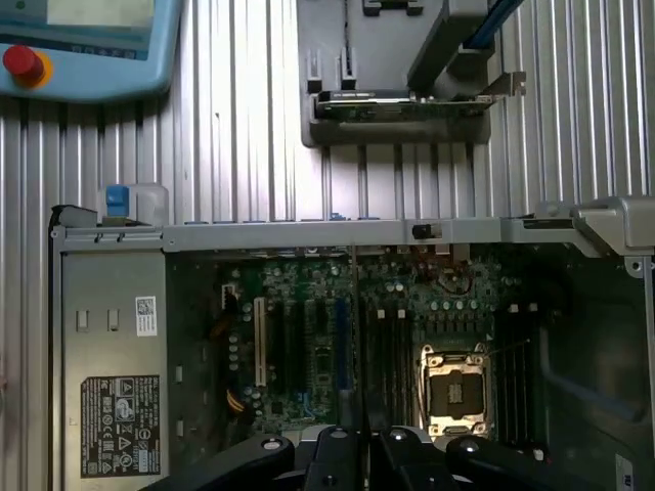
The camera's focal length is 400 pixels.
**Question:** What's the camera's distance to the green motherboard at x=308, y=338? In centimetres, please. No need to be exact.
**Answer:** 41 cm

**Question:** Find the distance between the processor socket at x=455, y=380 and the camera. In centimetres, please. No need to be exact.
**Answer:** 41 cm

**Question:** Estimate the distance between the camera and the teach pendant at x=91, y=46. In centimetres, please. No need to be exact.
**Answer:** 39 cm

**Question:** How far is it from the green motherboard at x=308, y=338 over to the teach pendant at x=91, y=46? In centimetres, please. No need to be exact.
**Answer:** 36 cm

